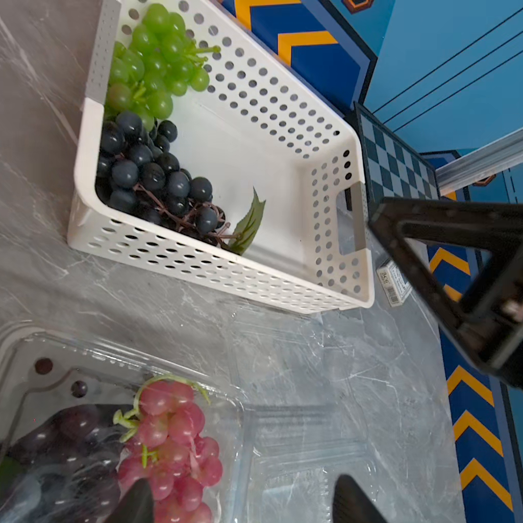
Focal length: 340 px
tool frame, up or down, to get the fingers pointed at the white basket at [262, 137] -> up
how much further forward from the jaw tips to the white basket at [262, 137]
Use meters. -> 0.386 m
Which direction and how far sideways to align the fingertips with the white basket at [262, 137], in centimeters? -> right 2.0 cm
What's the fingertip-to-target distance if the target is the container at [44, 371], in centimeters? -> 11.9 cm
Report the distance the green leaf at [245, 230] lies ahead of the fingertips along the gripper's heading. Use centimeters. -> 22.9 cm
